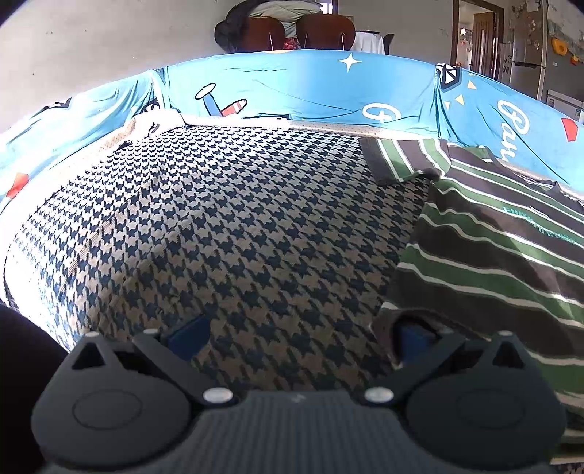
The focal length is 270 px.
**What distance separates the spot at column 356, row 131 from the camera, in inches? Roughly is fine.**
19 inches

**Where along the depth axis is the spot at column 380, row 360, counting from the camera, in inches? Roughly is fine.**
6 inches

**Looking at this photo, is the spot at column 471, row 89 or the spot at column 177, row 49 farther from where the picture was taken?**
the spot at column 177, row 49

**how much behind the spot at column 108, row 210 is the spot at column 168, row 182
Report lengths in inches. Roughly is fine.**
2 inches

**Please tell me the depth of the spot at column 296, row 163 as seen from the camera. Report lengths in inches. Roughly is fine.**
16 inches

